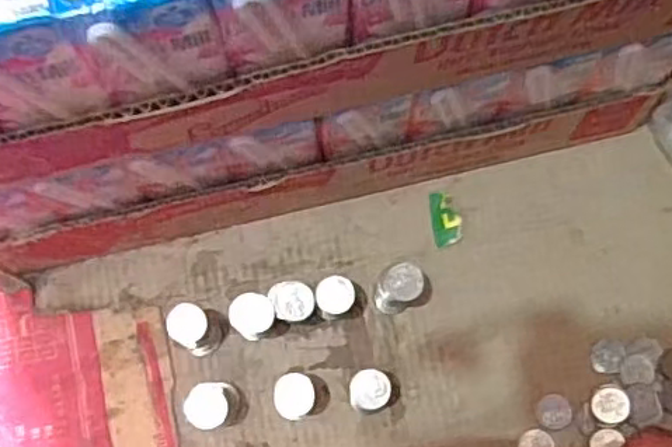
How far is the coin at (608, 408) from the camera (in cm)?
48.2
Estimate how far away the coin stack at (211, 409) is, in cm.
46.6
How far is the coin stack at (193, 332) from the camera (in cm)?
47.5
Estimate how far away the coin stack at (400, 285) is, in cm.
47.5
